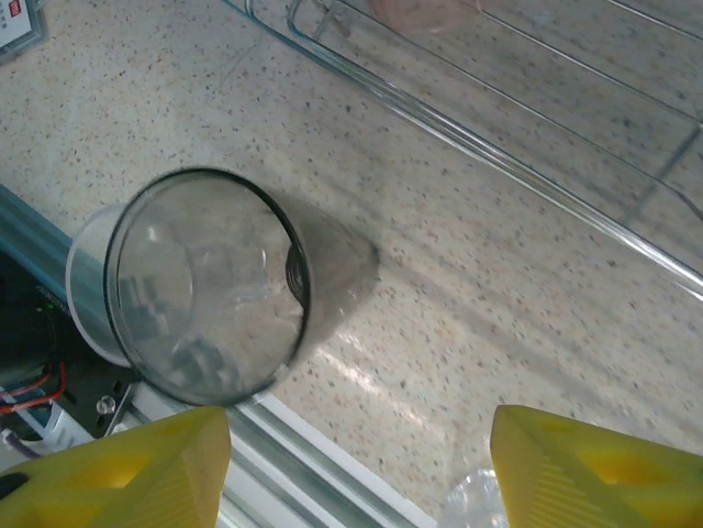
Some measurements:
Give the lateral move that would center the gripper on the rack at (575, 96).
Right by 11.8 cm.
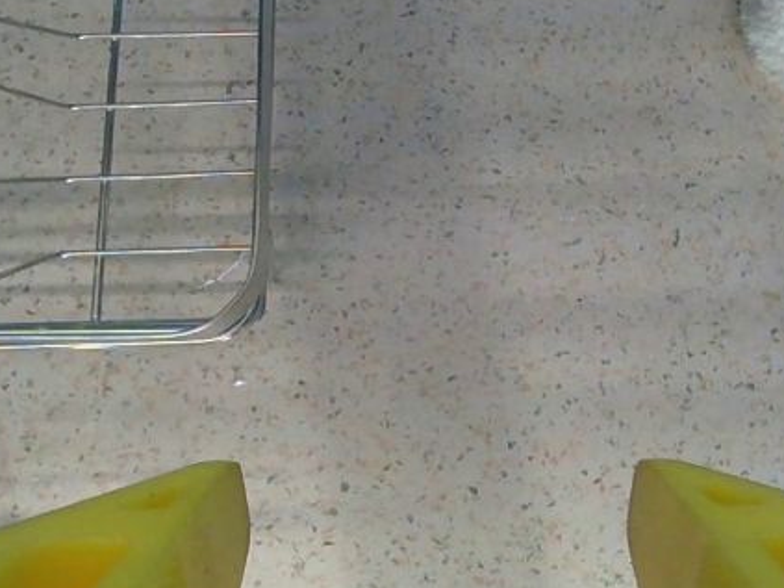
Give the lateral move that would center the gripper on the dish rack at (50, 110).
Left by 16.7 cm.
